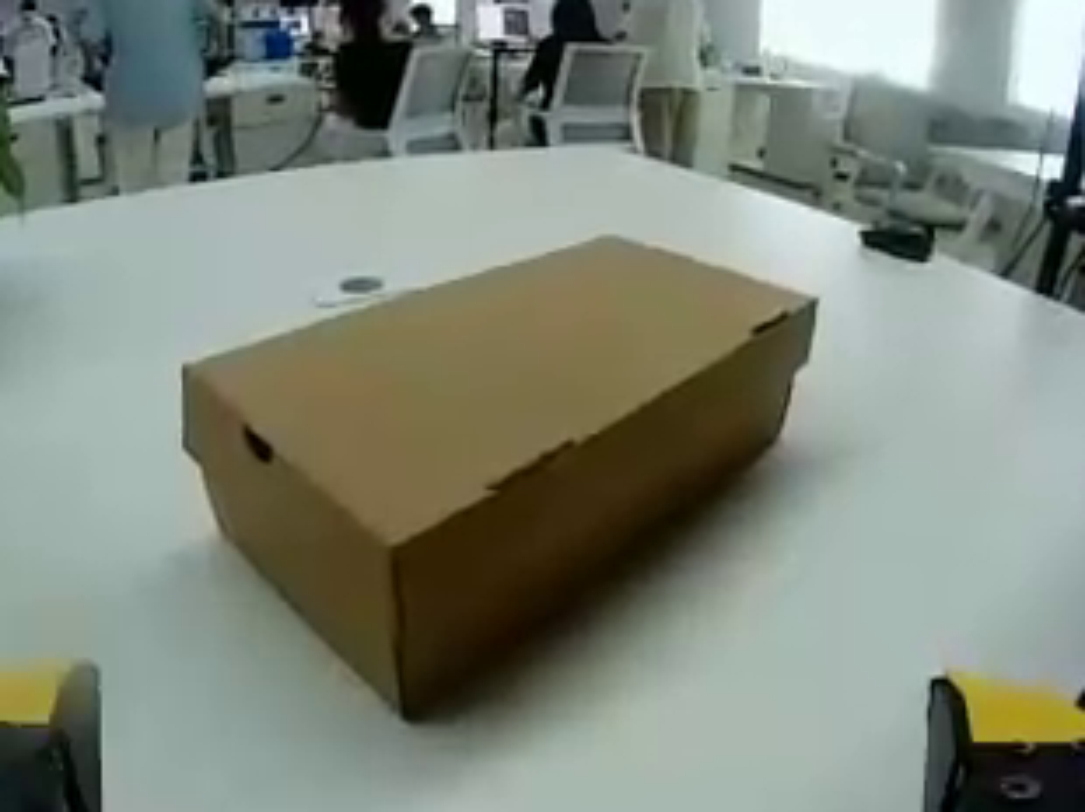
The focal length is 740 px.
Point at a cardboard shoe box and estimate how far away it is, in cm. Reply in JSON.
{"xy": [432, 460], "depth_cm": 24.3}
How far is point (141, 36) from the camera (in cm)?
233.1
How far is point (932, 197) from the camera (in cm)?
252.4
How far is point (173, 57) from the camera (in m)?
2.423
